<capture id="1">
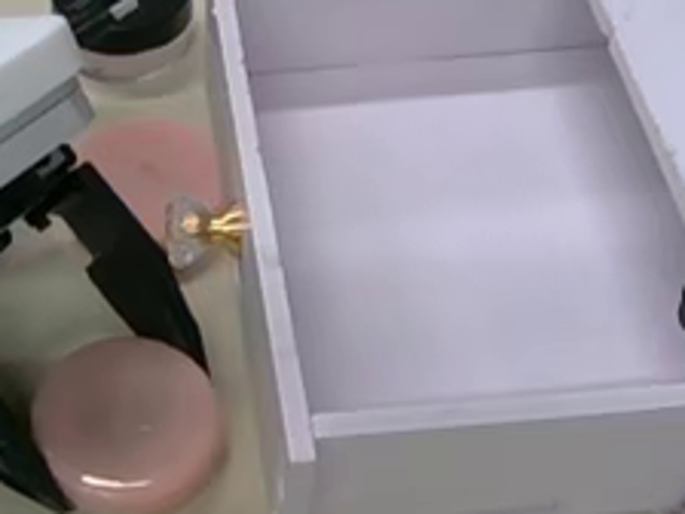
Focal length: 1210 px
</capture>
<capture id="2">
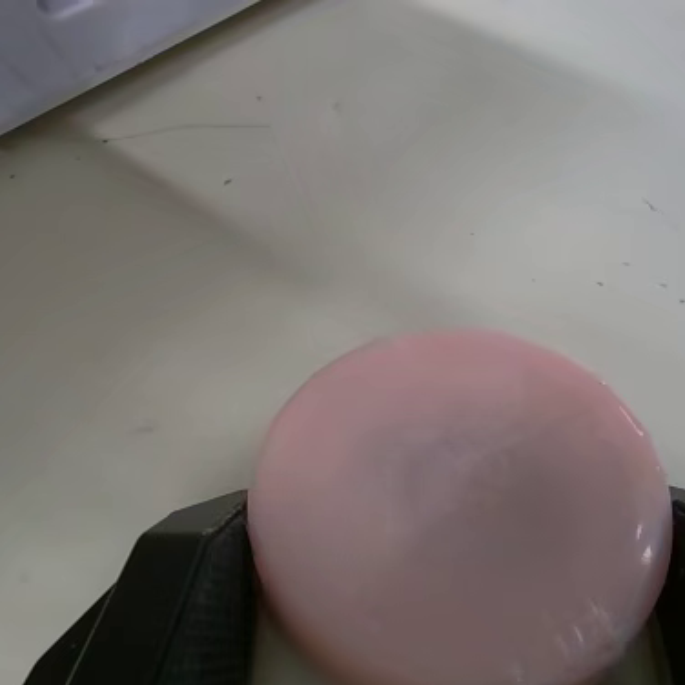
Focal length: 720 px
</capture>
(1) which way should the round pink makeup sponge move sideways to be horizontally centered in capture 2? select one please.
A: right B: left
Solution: B
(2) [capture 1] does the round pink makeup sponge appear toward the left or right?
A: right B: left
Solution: B
